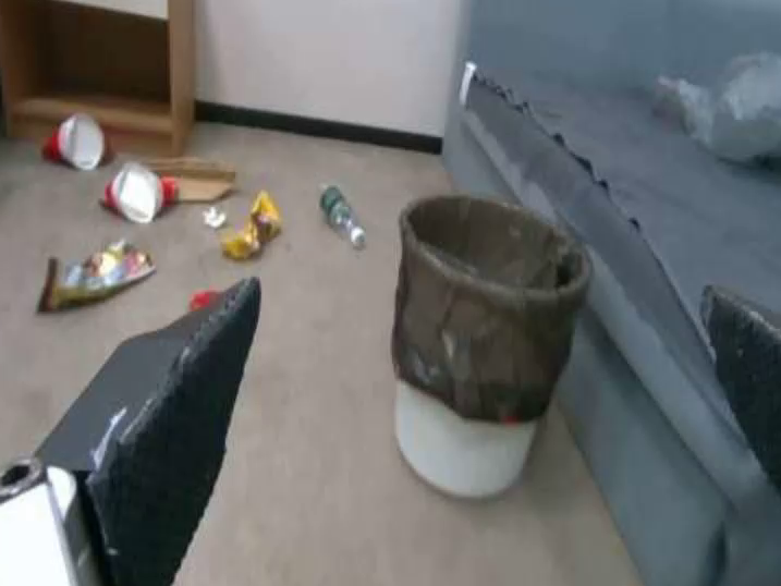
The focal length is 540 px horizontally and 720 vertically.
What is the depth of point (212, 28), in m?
1.585
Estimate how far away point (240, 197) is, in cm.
130.2
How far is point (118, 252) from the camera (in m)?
0.958
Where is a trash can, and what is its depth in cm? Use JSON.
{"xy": [484, 329], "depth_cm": 61.1}
